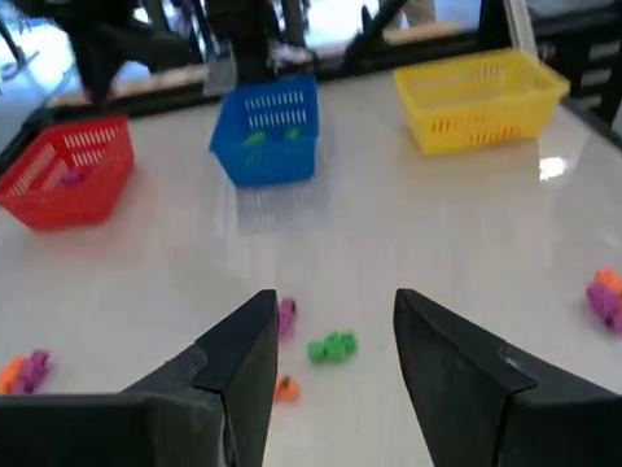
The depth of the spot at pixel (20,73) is 368.0 centimetres.
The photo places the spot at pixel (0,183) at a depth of 44.0 centimetres.
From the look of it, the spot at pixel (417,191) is 43.1 centimetres from the camera.
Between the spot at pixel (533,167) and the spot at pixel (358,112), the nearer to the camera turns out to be the spot at pixel (533,167).
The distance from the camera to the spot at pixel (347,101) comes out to 61.2 centimetres.
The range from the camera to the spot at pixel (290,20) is 62.8 centimetres.
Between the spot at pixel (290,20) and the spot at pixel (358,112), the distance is 18.5 centimetres.
